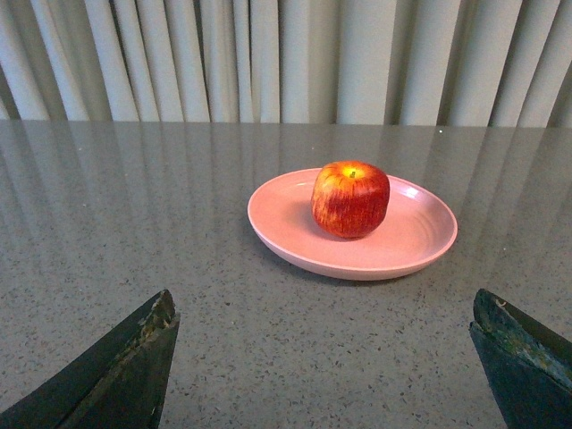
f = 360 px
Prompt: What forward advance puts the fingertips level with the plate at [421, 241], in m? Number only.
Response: 0.198

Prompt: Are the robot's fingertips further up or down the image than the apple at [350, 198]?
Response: down

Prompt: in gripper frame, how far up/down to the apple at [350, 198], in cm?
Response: 6.5 down

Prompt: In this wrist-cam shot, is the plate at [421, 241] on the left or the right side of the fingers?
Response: right

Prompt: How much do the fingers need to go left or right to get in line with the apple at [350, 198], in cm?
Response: 4.6 right

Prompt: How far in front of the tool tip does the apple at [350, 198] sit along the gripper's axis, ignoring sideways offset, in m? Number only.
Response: 0.190

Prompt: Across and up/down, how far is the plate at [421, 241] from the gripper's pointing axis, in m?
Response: 0.117 right, 0.113 down

